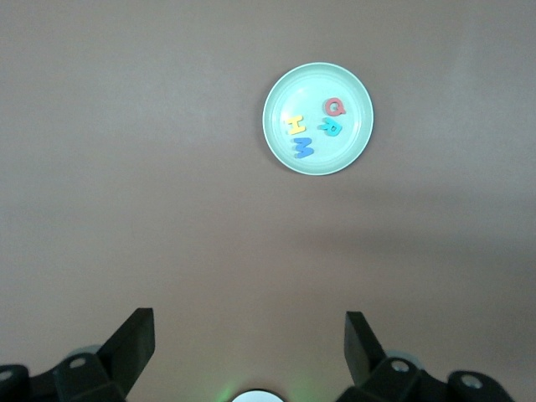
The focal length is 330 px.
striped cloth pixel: Not in view.
